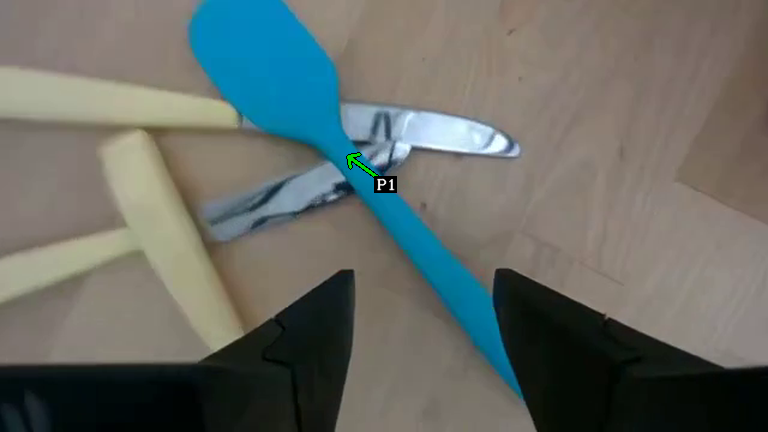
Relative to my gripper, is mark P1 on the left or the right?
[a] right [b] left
[b] left
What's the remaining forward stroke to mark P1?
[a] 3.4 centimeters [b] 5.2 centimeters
[b] 5.2 centimeters
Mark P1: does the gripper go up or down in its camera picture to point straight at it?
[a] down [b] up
[b] up
